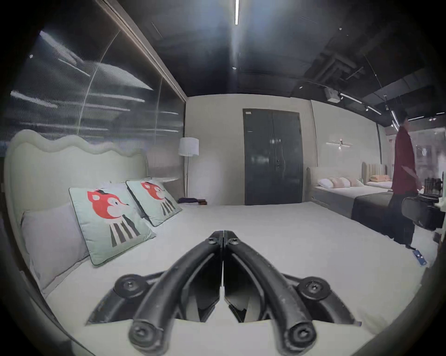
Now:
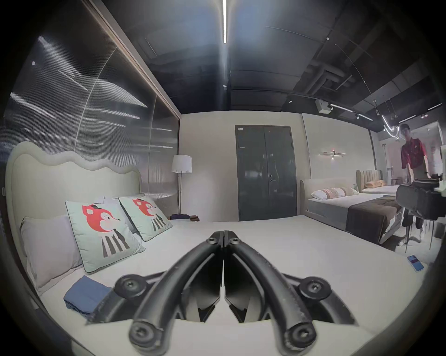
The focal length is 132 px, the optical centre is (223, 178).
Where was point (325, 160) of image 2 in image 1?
[332, 149]
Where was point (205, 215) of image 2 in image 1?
[212, 198]
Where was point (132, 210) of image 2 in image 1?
[141, 194]
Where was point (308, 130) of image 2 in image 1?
[317, 117]
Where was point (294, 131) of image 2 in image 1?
[302, 117]
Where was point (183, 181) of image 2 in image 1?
[190, 164]
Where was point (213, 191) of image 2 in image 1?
[219, 175]
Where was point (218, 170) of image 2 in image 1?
[225, 154]
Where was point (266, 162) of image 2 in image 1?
[273, 148]
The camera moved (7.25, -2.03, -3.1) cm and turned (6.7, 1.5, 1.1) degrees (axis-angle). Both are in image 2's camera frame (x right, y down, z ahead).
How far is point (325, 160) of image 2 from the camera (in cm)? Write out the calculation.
Match in image 1: (332, 149)
Lens distortion: too large to triangulate
Estimated depth ≈ 283.3 cm
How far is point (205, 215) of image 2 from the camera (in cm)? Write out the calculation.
Match in image 1: (212, 198)
Lens distortion: small
With the camera's turn undone = (212, 198) rotated by (-6.7, -1.5, -1.1) degrees = (209, 214)
Parallax in x = 209 − 205 = 4 px, too small to triangulate
Estimated depth ≈ 292.1 cm
